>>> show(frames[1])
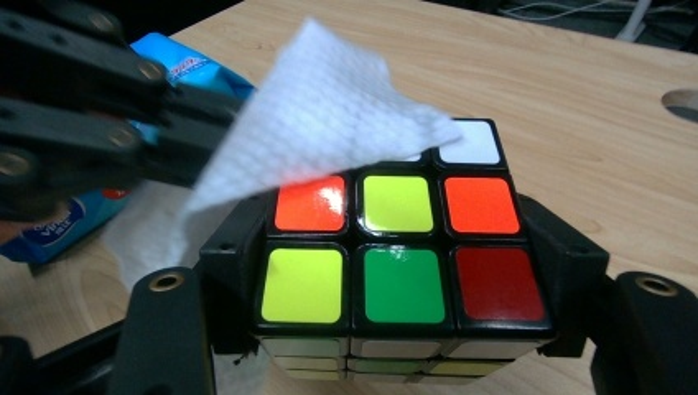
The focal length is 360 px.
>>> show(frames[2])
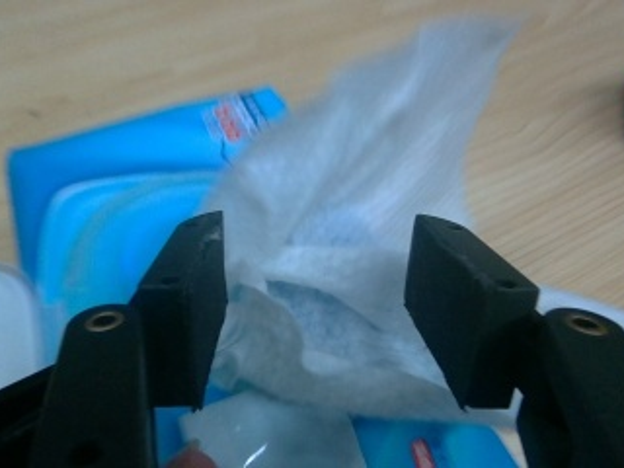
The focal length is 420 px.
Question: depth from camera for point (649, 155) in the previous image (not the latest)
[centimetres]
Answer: 25.2 centimetres

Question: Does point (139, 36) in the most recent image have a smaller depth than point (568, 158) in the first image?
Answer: nope

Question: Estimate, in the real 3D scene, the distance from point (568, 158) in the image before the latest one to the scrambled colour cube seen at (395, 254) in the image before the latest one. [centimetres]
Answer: 23.5 centimetres

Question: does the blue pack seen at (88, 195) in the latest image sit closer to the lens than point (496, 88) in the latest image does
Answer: yep

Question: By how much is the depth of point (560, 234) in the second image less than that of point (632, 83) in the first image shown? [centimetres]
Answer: 7.7 centimetres

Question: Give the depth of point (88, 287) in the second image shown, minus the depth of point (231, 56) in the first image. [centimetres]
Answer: -29.9 centimetres

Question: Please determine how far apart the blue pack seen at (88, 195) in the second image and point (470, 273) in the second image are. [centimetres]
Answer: 12.4 centimetres

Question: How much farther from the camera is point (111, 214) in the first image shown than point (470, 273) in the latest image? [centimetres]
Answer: 17.6 centimetres

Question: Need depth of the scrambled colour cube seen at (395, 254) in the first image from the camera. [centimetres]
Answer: 8.1 centimetres

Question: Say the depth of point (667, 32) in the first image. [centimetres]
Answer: 146.4 centimetres

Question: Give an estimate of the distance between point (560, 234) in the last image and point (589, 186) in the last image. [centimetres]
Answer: 4.5 centimetres

